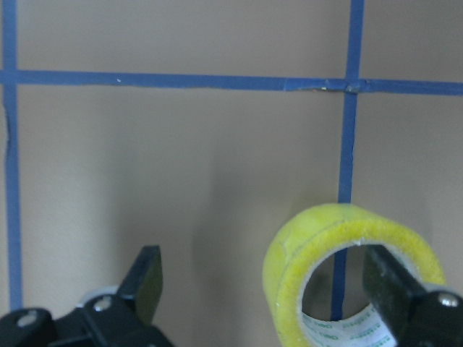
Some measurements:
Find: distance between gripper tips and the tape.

about 2.8 in

